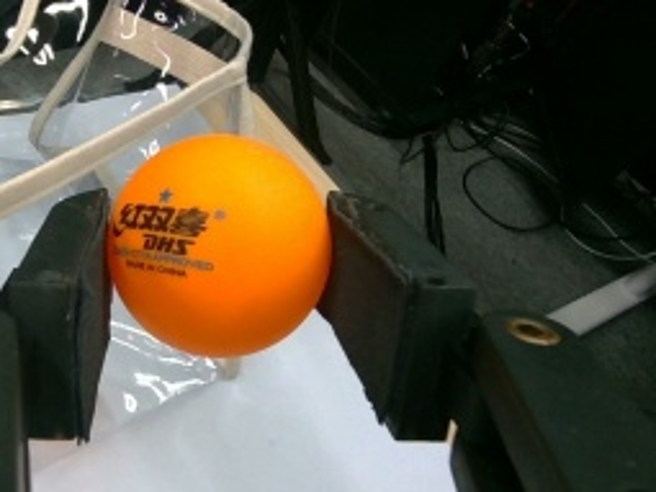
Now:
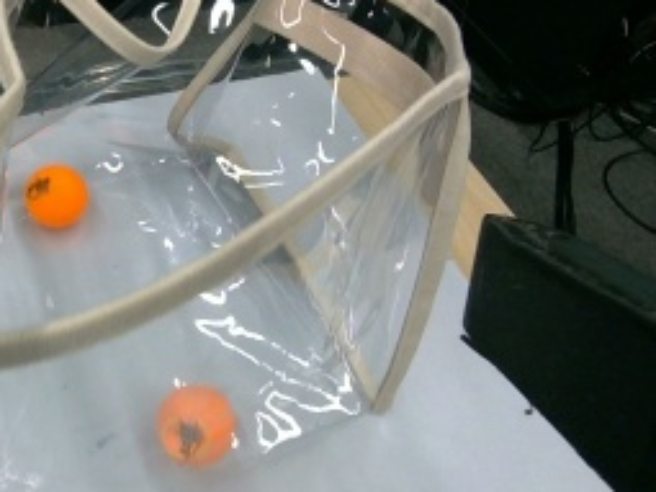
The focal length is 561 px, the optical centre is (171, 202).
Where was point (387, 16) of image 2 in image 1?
[209, 31]
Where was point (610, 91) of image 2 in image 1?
[461, 107]
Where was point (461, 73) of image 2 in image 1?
[235, 63]
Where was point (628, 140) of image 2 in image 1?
[481, 149]
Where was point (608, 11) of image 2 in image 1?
[448, 38]
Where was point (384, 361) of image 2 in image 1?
hidden
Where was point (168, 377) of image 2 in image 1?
hidden
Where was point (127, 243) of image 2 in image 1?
out of view
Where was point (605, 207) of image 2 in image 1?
[466, 208]
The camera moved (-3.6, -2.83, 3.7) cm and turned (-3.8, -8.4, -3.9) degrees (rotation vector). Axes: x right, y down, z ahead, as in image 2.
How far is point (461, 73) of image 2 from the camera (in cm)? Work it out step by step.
In image 1: (235, 63)
Lens distortion: small
With the camera's turn undone = (235, 63) rotated by (3.8, 8.4, 3.9) degrees = (334, 26)
Parallax in x = 334 - 461 = -127 px
Pixels from centre = 334 - 171 = 163 px
Depth = (focal length * move right - pixels from centre * move ahead) / parallax = (561 * (-3.6) - 163 * 3.7) / (-127) = (-2019.6 - 603.1) / (-127) = -2622.7 / (-127) = 20.7 cm
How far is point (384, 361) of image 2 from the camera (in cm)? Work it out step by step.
In image 1: hidden, so can't triangulate
Depth by eye ≈ 34.0 cm
